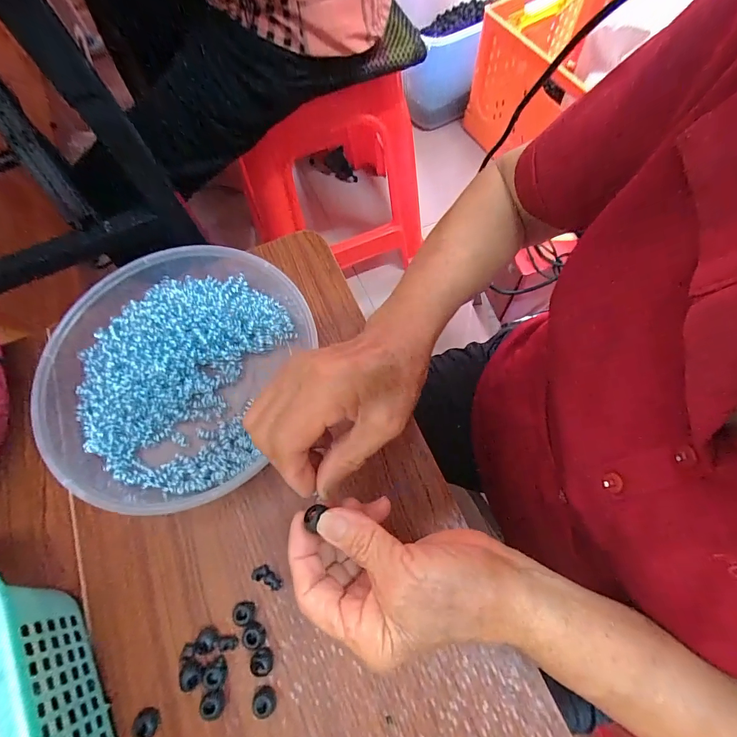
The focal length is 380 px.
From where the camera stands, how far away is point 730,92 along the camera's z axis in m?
0.160

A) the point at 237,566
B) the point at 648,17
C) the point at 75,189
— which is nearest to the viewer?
the point at 237,566

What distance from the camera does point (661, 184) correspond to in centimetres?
19.0

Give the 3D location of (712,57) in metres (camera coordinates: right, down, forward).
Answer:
(0.150, -0.135, 0.167)

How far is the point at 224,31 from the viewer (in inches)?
19.68

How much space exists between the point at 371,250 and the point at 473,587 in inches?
32.98

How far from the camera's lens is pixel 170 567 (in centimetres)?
30.2

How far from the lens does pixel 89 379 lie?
1.112 ft

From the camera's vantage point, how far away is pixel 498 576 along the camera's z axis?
181 mm

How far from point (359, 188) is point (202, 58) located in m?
0.764

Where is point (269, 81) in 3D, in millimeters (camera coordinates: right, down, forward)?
(-132, -384, 528)

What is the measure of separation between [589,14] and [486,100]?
19.65 inches

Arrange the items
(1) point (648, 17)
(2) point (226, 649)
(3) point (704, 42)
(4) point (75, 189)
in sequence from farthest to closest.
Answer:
(1) point (648, 17)
(4) point (75, 189)
(2) point (226, 649)
(3) point (704, 42)

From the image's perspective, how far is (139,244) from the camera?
1.651 feet

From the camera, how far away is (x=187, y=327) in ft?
1.095

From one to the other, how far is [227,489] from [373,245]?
2.458ft

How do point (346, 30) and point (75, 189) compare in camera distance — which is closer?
point (75, 189)

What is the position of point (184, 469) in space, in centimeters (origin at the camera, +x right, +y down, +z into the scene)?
(-14.8, 8.2, 31.0)

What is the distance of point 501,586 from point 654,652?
9.7cm

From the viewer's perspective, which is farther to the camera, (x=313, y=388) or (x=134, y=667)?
(x=134, y=667)

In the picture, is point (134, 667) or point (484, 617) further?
point (134, 667)

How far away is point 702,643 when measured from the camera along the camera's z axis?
200 mm

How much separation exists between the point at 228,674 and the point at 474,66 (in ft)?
4.970
